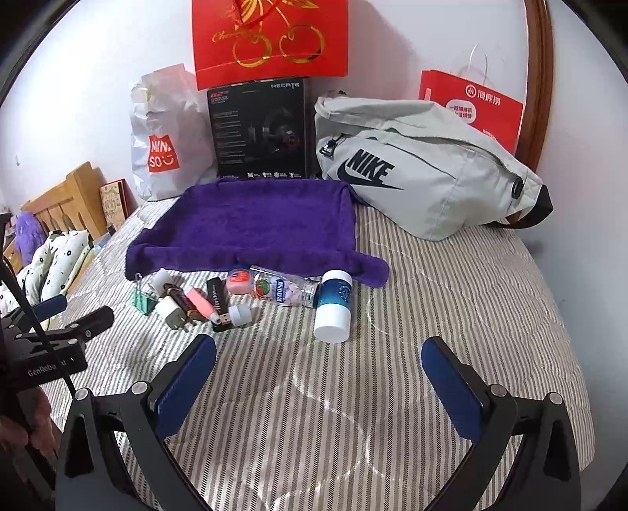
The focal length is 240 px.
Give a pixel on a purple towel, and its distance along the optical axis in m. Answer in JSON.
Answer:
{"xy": [258, 224], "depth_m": 0.385}

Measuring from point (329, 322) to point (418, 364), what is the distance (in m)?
0.103

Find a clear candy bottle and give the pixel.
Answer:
(281, 290)

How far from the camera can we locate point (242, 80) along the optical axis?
0.348m

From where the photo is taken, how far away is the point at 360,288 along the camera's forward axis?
29.2 cm

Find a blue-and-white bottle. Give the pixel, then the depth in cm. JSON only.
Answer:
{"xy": [334, 307], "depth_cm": 23.4}

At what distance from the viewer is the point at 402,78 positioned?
1.253 ft

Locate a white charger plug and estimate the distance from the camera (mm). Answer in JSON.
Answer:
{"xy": [169, 310], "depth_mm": 241}

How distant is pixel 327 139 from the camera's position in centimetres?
44.0

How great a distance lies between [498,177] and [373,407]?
1.075 ft

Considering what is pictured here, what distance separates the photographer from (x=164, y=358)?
21.8 cm

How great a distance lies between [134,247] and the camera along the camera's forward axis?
0.954 ft

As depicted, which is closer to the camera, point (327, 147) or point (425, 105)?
point (425, 105)

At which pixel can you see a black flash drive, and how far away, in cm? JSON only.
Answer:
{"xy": [218, 300], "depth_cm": 26.8}

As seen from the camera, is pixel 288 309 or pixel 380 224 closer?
pixel 288 309

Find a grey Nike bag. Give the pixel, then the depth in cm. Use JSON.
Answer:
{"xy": [420, 165], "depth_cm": 30.3}

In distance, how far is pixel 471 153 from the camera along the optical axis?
0.808 ft

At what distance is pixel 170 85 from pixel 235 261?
0.403 meters

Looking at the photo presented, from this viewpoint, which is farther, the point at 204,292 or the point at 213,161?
the point at 213,161

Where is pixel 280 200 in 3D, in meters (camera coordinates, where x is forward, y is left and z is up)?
(0.433, 0.071, 0.124)

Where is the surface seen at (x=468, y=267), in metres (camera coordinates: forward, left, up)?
(0.314, -0.225, -0.001)

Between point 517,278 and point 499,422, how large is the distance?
0.369 meters

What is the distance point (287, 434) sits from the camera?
0.565 ft
